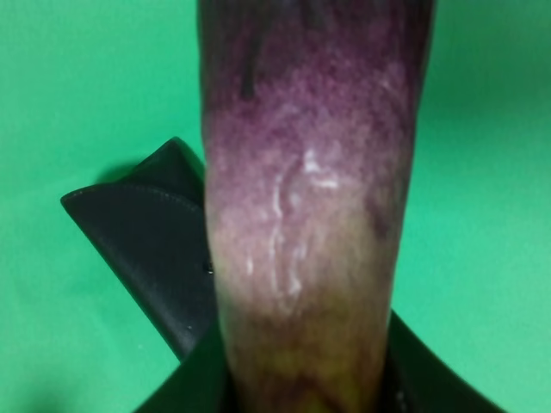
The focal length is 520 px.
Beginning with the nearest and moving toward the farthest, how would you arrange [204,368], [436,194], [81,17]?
1. [204,368]
2. [81,17]
3. [436,194]

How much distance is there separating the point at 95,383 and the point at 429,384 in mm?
187

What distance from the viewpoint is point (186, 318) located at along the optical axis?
0.17 metres

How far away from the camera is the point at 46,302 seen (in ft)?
0.72

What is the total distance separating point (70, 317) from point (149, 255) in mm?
78

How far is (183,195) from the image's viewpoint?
16.7cm

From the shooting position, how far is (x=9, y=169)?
0.19 m

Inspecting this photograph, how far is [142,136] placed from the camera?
0.18 m

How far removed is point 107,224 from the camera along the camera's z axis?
168mm

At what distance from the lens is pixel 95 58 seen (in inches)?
6.70

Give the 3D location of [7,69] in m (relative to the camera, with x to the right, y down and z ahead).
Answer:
(-0.089, -0.046, 0.171)

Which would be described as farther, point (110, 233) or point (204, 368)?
point (110, 233)

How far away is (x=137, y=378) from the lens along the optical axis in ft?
0.73

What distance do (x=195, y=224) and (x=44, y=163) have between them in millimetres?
63

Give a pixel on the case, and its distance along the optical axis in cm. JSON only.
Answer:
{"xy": [142, 246], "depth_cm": 16.7}

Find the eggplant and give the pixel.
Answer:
[310,199]

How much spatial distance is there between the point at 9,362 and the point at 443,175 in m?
0.20

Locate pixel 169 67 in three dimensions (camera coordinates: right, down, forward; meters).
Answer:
(-0.036, -0.046, 0.171)

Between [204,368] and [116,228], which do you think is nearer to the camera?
[204,368]
